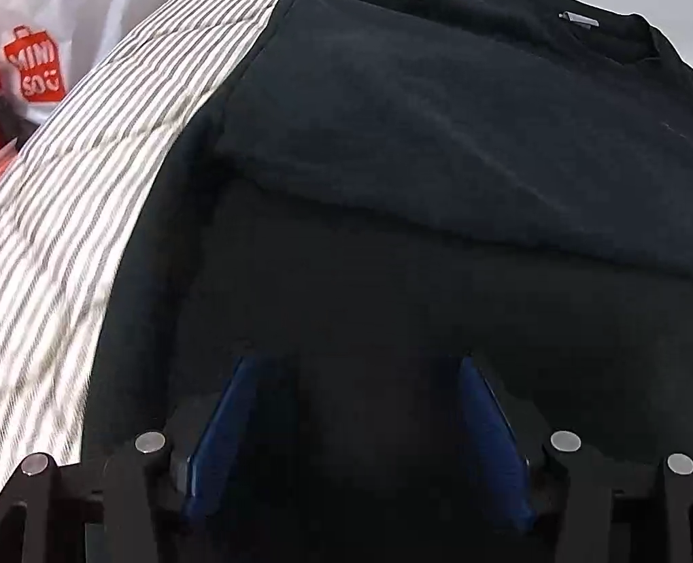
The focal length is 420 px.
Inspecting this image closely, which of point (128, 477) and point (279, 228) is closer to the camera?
point (128, 477)

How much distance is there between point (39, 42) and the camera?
28.3cm

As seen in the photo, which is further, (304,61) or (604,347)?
(304,61)

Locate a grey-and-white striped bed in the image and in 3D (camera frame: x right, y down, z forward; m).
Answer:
(45, 215), at (-0.143, -0.028, 0.160)

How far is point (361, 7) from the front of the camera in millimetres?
269

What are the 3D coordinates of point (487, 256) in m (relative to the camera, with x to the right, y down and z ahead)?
(0.058, -0.010, 0.164)

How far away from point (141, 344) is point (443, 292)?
4.29 inches

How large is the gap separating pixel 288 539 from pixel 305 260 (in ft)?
0.320

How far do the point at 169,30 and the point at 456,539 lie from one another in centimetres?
36.2

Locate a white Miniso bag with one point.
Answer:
(51,3)

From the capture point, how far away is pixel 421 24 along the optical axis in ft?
0.865

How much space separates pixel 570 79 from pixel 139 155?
0.291 meters

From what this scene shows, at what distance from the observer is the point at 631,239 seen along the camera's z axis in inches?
6.81

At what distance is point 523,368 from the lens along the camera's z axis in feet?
0.464

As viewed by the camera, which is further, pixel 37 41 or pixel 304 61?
pixel 37 41

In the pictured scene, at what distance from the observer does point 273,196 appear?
0.170 metres

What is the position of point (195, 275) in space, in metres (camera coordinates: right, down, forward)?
(-0.056, -0.002, 0.149)

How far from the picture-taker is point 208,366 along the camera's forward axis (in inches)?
5.21

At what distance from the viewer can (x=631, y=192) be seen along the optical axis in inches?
7.52
